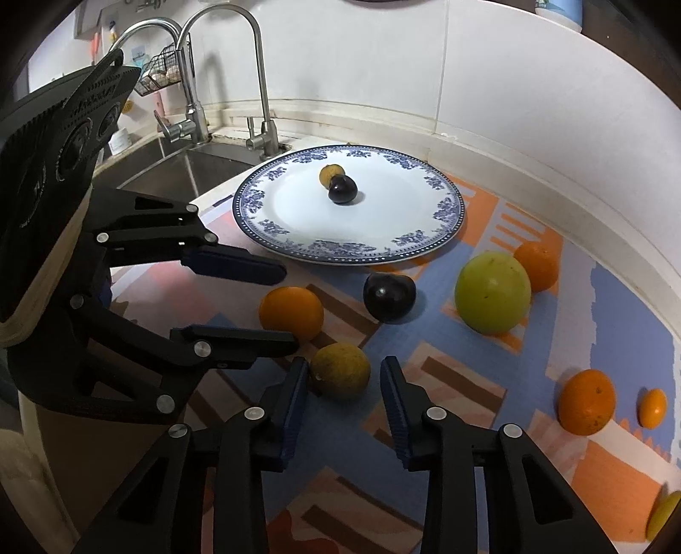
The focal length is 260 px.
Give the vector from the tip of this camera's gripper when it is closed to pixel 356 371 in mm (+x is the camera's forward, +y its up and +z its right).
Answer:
(-19, 3, 4)

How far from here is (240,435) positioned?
2.52 inches

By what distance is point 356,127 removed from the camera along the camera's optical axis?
0.324 m

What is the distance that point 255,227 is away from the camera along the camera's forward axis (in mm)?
192

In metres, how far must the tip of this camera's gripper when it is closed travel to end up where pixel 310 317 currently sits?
0.030

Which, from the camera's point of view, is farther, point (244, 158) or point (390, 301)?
point (244, 158)

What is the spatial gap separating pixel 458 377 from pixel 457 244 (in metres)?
0.113

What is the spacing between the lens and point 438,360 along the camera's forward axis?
137 mm

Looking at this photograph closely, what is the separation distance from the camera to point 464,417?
0.377 feet

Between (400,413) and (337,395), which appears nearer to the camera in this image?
(400,413)

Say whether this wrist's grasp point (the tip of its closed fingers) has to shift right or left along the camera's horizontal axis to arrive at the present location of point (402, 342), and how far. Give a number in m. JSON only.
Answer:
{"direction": "right", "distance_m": 0.031}

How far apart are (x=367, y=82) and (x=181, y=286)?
33.7 centimetres

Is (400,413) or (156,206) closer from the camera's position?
(400,413)

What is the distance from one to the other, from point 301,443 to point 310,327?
0.193ft

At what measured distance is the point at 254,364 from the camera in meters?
0.135

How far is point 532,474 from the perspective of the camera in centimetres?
4.6

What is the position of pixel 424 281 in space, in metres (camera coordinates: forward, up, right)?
(0.173, 0.008, 0.054)

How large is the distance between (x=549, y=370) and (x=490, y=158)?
0.237 metres

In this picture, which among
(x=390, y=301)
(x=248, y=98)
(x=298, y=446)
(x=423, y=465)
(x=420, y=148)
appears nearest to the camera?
(x=423, y=465)

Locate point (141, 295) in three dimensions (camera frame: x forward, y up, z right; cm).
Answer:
(16.5, -0.2, -16.4)

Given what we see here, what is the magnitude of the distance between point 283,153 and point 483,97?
0.290m

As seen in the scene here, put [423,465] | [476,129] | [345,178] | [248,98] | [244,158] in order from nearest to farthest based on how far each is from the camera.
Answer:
[423,465] → [345,178] → [476,129] → [244,158] → [248,98]

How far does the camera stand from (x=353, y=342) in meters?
0.145

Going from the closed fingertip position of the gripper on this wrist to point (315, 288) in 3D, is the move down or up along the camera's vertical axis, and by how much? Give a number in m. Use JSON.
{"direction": "up", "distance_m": 0.039}

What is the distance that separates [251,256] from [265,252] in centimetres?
5.8

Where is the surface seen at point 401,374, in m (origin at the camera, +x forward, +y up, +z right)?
(0.101, -0.033, 0.023)

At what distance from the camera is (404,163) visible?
10.77 inches
